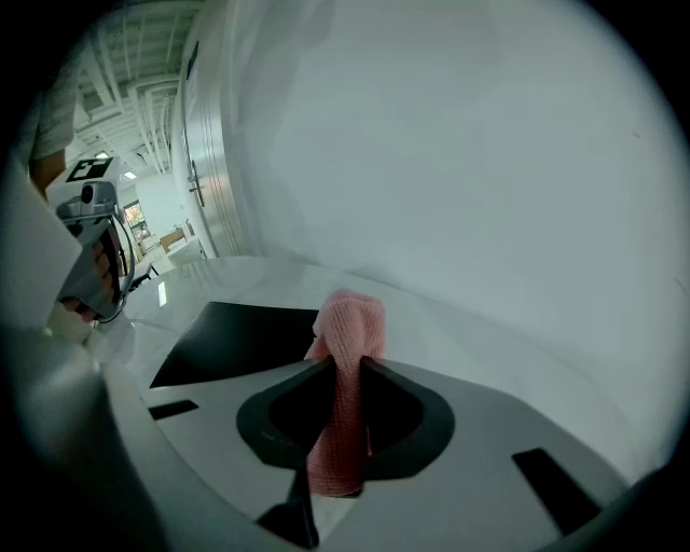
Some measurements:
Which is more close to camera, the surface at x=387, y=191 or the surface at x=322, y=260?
the surface at x=387, y=191
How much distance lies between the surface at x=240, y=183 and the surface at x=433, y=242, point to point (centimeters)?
47.9 cm
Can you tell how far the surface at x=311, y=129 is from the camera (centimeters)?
18.3 cm
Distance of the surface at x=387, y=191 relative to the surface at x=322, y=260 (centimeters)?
18.2 cm
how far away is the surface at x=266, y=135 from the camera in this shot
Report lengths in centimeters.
23.2 cm
